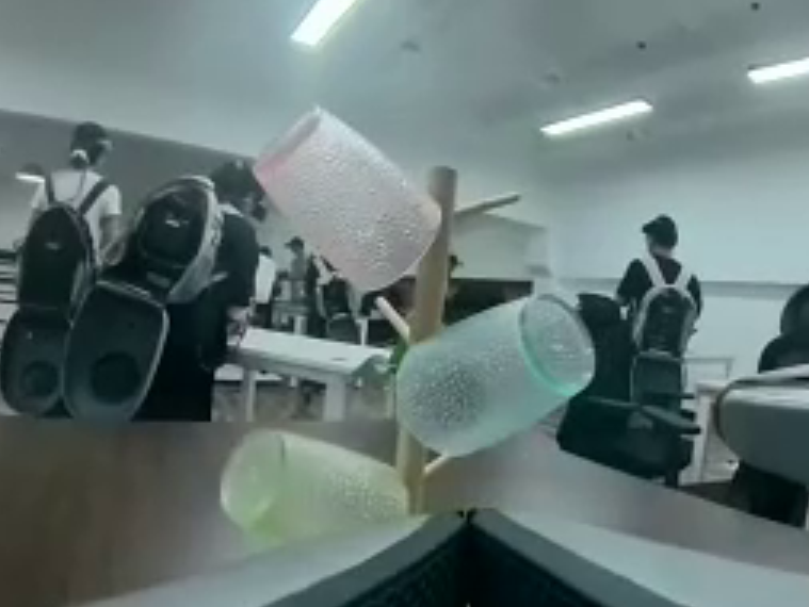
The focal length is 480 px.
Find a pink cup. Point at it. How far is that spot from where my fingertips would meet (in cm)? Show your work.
Where the fingertips would meet: at (487, 503), depth: about 11.0 cm
Pink cup: at (350, 196), depth: about 26.1 cm
Ahead = object depth - fingertip depth = 26.1 - 11.0 = 15.1 cm
Right of the fingertips: about -6.5 cm
Down from the fingertips: about -10.0 cm
Straight-line distance = sqrt(ahead^2 + right^2 + down^2) = sqrt(15.1^2 + (-6.5)^2 + (-10.0)^2) = 19.2 cm
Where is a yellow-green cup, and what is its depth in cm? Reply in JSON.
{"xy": [305, 487], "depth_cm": 24.3}
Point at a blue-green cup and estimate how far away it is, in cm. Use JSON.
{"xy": [500, 372], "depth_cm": 24.9}
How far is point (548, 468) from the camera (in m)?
0.758
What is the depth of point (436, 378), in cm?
26.9
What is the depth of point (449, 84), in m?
5.206
